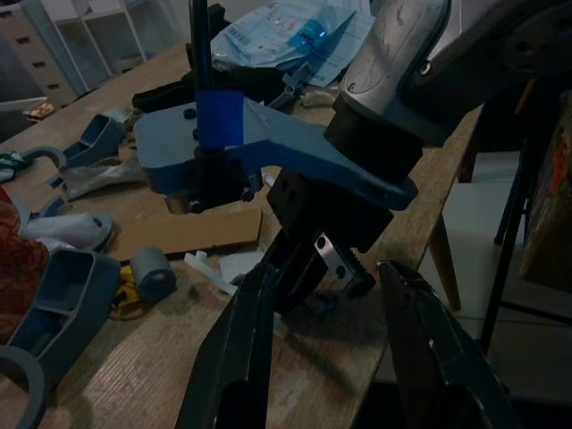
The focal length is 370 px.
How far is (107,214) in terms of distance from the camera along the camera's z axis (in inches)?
13.92

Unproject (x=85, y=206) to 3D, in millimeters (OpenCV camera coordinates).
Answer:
(-213, -10, 379)

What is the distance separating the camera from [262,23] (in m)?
0.478

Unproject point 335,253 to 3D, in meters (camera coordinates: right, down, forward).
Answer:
(0.019, 0.017, 0.170)

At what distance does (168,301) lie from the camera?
0.265m

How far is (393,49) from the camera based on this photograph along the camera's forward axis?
154 mm

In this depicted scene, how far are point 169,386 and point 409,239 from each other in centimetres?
18.1

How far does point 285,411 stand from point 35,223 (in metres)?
0.268

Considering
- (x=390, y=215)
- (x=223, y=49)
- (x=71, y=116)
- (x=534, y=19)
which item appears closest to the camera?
(x=534, y=19)

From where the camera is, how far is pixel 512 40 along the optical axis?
0.432ft

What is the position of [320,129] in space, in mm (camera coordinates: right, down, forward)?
(13, -42, 182)

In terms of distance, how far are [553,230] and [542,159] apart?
20.8cm

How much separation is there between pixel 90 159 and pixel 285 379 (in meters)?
0.349

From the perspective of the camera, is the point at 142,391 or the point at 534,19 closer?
the point at 534,19

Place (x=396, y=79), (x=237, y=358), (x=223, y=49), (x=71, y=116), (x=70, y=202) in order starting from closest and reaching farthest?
(x=237, y=358) → (x=396, y=79) → (x=70, y=202) → (x=223, y=49) → (x=71, y=116)

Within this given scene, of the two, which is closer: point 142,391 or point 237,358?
point 237,358

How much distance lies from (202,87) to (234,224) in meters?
0.191

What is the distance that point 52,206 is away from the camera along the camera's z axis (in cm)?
37.8

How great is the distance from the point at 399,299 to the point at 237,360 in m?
0.043

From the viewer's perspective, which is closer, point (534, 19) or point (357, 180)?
point (534, 19)

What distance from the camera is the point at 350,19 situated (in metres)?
0.507

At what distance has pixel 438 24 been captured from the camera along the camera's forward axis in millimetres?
143

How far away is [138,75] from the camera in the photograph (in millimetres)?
692
